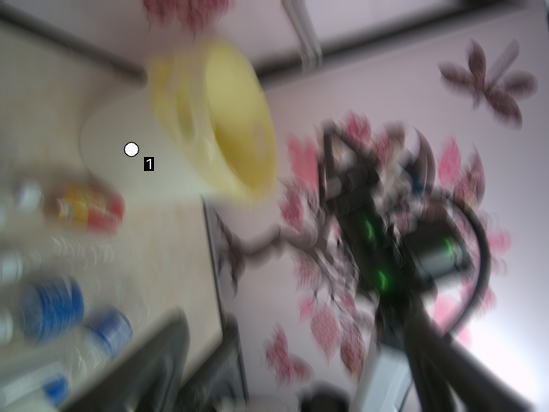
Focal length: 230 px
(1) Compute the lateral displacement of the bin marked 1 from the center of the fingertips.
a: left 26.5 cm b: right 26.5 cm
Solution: a
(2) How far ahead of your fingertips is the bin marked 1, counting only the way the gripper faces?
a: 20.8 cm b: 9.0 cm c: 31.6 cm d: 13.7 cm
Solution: c
